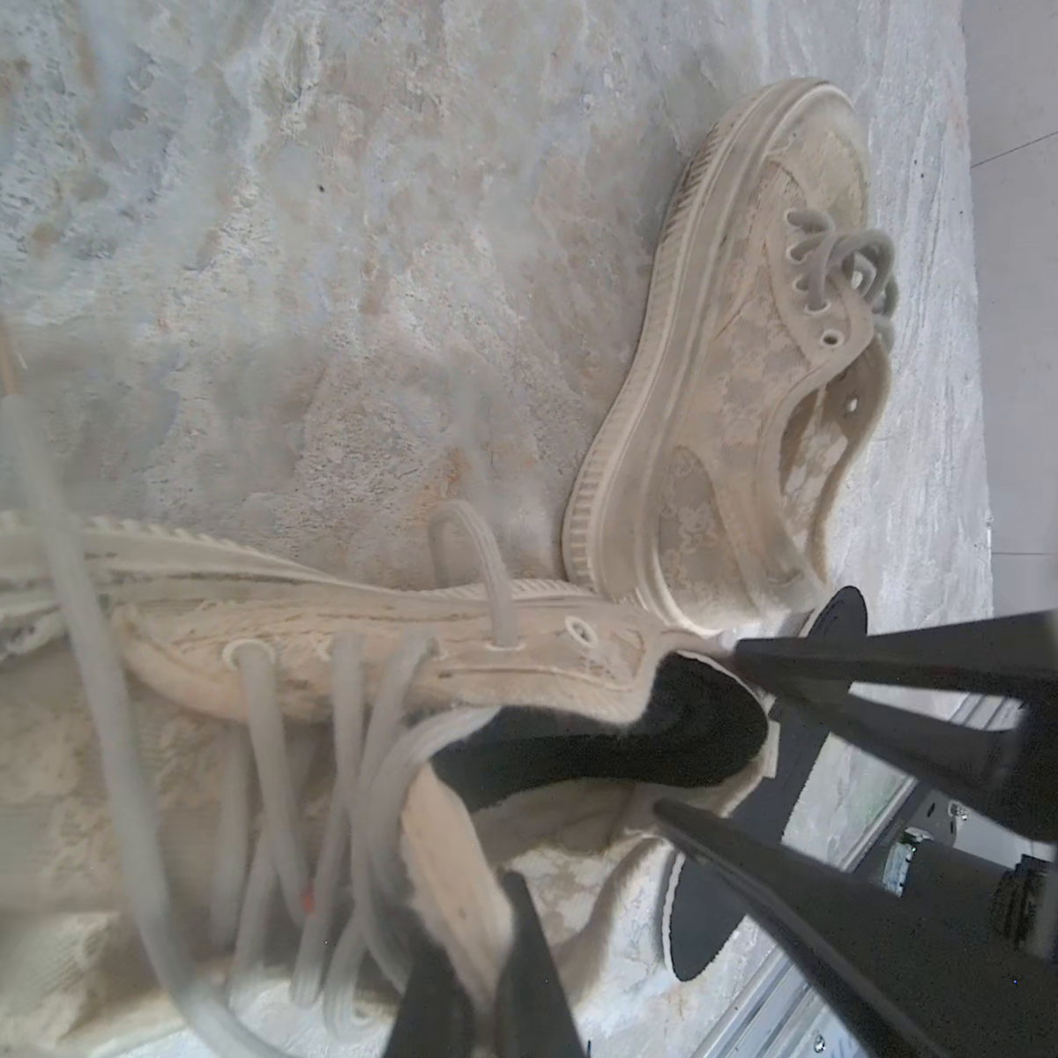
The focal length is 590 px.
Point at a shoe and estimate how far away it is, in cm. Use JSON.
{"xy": [739, 424], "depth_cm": 23.9}
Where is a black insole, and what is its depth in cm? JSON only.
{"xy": [710, 912], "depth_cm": 30.6}
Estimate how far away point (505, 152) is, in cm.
21.9
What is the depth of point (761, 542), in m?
0.23
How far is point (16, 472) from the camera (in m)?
0.14
